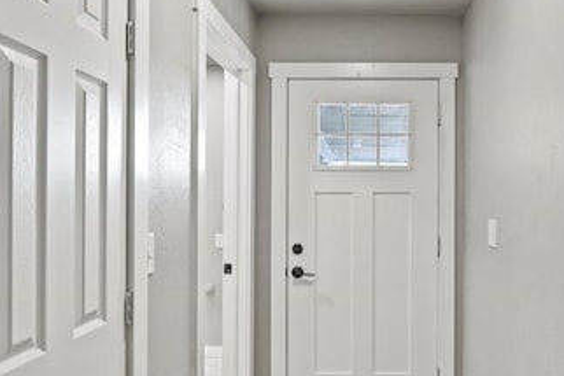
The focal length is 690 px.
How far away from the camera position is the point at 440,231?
12.5 feet

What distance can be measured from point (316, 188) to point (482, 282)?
113 centimetres

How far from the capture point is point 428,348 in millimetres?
3827

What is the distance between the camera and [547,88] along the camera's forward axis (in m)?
2.12

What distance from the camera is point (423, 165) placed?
3852 mm

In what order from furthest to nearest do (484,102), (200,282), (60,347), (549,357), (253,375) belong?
(253,375), (484,102), (200,282), (549,357), (60,347)

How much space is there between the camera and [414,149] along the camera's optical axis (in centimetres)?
386

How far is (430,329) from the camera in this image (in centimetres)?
383

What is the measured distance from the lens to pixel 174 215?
2.25 meters

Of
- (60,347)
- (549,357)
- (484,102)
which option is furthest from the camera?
(484,102)

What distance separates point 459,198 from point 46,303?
2812 millimetres

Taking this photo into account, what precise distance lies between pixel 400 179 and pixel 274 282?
92 centimetres

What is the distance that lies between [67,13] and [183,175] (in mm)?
920

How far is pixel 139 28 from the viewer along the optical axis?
1900 mm

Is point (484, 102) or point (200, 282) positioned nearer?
point (200, 282)

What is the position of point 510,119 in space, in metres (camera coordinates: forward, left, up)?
(2.65, -0.90, 0.27)

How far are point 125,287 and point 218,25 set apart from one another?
139 centimetres

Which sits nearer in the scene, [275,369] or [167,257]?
[167,257]

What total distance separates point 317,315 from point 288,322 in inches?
6.8

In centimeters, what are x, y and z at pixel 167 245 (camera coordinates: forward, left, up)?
(218, 35, -18)

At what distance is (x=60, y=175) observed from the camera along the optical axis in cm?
148

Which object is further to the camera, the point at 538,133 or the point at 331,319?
the point at 331,319

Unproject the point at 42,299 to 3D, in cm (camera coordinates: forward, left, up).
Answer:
(141, 46, -22)
